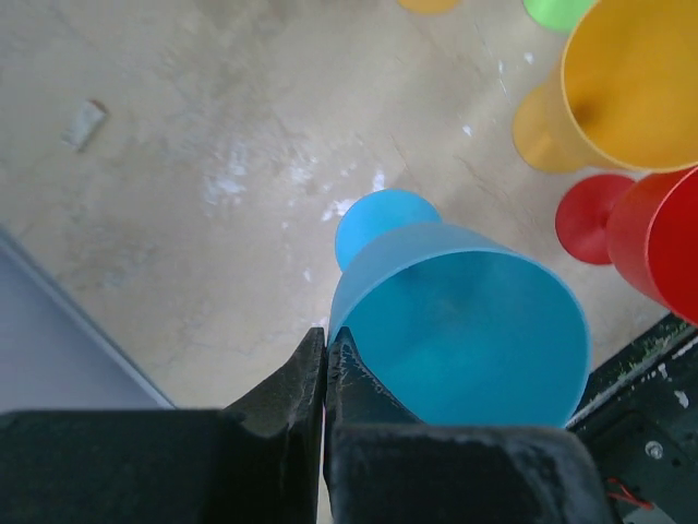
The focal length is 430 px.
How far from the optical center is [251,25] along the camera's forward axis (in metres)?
0.378

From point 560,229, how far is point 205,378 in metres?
0.377

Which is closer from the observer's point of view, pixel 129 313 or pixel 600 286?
pixel 600 286

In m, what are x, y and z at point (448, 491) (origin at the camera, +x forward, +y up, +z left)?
(0.030, -0.016, -0.007)

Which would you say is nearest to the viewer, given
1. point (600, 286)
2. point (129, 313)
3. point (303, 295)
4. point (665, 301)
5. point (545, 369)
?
point (545, 369)

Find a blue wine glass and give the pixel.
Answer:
[469, 328]

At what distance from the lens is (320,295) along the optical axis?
1.341ft

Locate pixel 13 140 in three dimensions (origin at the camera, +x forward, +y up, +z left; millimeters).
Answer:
(449, 134, 366)

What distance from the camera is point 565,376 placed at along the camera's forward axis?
146 mm

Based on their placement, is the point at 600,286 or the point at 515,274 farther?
the point at 600,286

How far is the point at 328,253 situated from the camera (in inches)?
15.74

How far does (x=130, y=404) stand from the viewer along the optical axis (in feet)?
1.545

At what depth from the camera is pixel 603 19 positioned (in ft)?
0.651

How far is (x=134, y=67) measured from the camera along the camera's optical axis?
0.407 m

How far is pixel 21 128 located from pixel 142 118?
0.485 ft

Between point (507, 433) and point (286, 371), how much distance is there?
7.5cm

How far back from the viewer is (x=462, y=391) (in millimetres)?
179

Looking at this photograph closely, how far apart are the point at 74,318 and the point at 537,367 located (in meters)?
0.523
